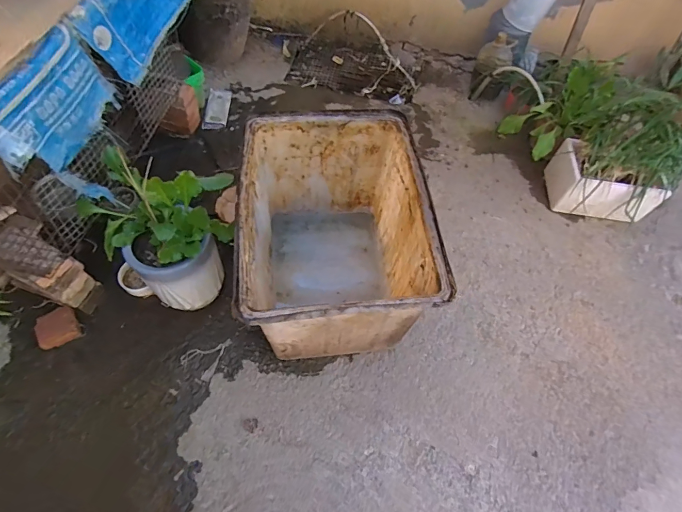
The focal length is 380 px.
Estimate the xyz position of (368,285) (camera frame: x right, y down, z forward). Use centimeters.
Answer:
(10.5, 11.5, 147.7)

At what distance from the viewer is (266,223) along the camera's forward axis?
128.7cm

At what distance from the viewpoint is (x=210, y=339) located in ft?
4.309

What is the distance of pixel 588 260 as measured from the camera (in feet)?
5.036

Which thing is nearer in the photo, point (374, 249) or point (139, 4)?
point (139, 4)

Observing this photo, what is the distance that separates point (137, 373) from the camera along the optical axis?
1.236m

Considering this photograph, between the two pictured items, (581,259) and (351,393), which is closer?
(351,393)

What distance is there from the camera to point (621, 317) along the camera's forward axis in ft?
4.689

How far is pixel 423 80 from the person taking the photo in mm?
2128

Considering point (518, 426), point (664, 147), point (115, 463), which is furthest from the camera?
point (664, 147)

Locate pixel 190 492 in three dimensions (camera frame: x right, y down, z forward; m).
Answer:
(-0.427, 0.671, 1.077)

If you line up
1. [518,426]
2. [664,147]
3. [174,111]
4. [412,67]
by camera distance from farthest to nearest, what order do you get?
1. [412,67]
2. [174,111]
3. [664,147]
4. [518,426]

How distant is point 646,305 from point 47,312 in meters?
2.166

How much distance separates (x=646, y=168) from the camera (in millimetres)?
1413

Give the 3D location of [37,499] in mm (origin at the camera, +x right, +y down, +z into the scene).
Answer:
(-827, 664, 1036)

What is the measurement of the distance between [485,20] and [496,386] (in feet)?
5.969

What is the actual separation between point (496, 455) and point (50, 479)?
1299 millimetres

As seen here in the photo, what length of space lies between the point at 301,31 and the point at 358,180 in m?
1.289

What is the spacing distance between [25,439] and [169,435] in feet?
1.317

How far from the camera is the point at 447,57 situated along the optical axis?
7.136 feet

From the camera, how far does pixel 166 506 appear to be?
105.2 centimetres

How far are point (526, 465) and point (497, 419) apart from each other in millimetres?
146

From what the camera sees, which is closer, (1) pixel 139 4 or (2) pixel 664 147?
(1) pixel 139 4
